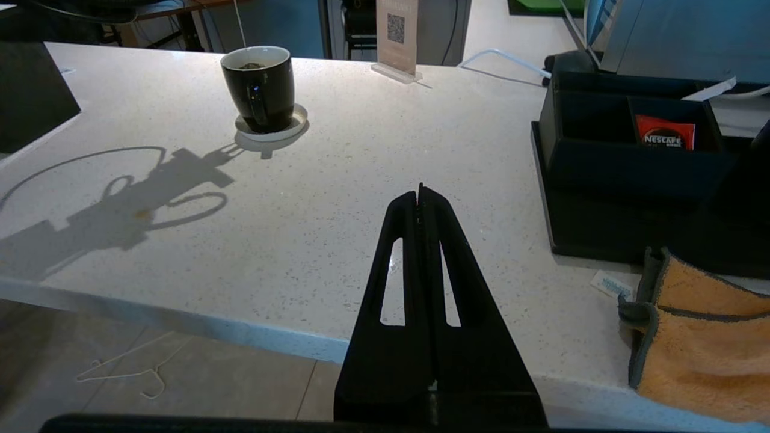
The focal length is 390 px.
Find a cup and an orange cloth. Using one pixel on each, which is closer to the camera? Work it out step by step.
Cup: at (260, 86), depth ≈ 48.0 cm
Orange cloth: at (697, 337), depth ≈ 26.9 cm
Comparison: 26.9 < 48.0
Closer to the camera: orange cloth
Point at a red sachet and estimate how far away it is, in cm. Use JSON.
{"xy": [665, 133], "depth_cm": 43.6}
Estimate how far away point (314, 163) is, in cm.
47.7
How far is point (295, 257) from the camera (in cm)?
37.0
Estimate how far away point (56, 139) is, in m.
0.524
